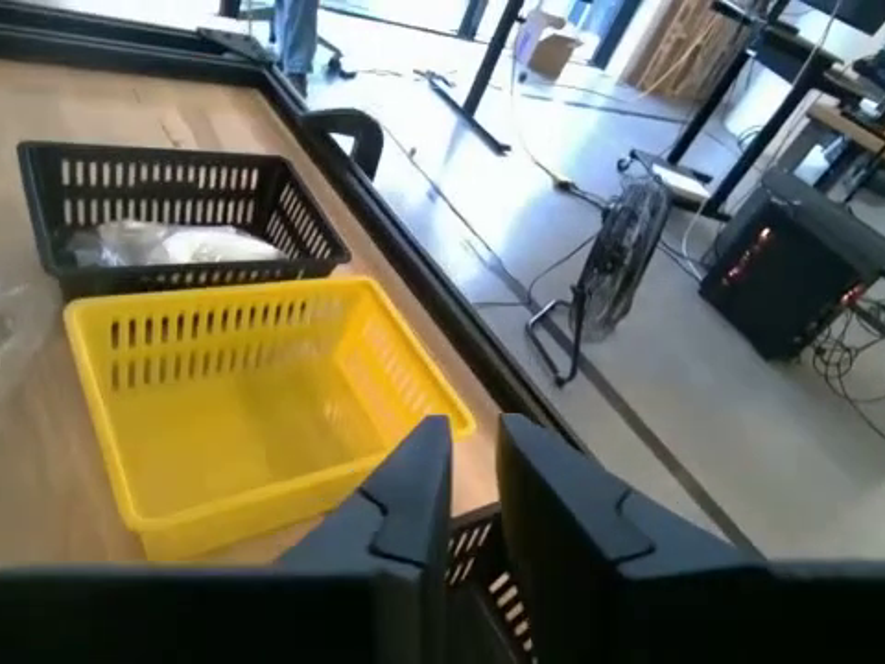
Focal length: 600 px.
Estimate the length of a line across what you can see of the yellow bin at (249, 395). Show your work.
Real size: about 15.4 cm
Edge pixels: (98, 440), (424, 345)
Apparent size = sqrt((424 - 98)^2 + (440 - 345)^2) = 340 px
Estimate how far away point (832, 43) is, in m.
2.681
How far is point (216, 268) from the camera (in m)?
0.303
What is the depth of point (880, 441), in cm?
225.7
